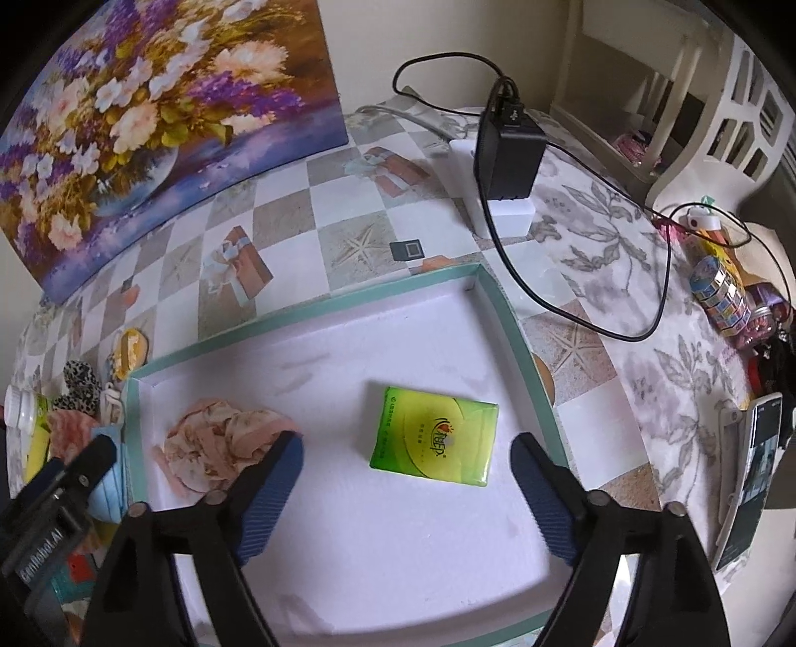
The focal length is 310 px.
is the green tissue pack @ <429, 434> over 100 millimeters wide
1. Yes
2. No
2.

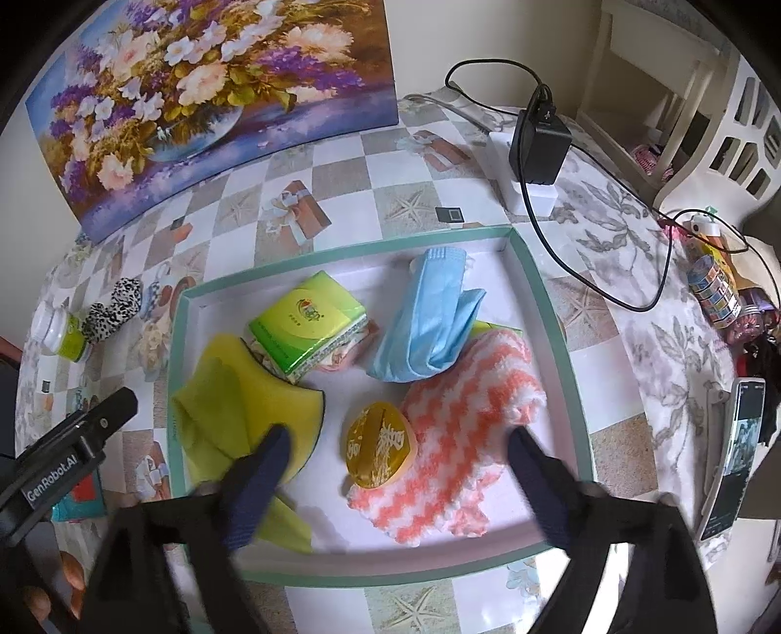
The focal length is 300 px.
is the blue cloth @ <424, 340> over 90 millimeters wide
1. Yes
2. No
2.

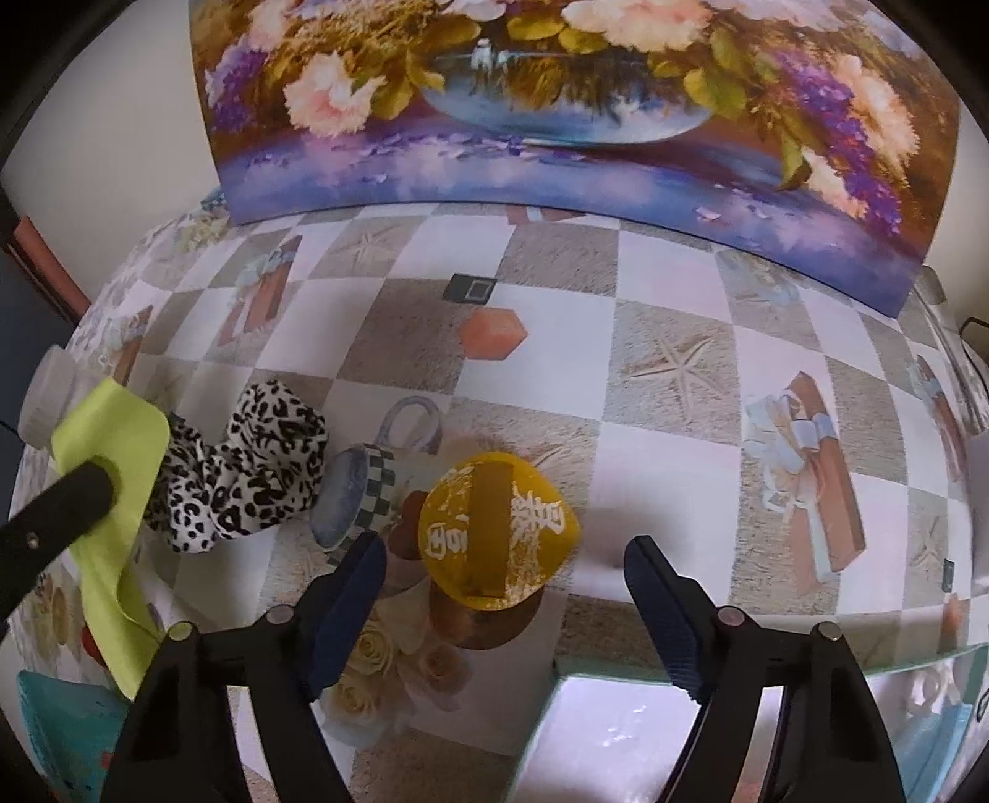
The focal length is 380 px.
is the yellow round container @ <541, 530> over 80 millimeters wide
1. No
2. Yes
1.

